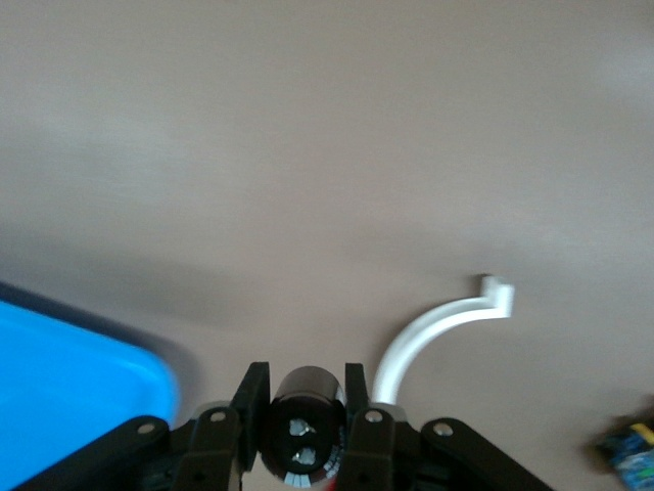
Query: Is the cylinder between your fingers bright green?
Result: No, it's mostly black.
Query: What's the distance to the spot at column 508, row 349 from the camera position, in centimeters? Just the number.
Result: 31.4
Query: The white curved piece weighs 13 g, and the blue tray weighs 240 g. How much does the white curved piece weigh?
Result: The white curved piece weighs 13 g.
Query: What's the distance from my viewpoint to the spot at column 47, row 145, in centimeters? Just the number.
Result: 28.7
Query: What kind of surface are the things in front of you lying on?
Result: They are on a plain, smooth, greyish-beige surface.
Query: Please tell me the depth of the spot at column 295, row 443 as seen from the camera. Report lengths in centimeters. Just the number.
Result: 12.9
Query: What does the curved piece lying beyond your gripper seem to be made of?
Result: White plastic, by the look of it
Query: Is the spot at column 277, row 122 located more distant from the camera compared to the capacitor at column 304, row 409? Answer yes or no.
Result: yes
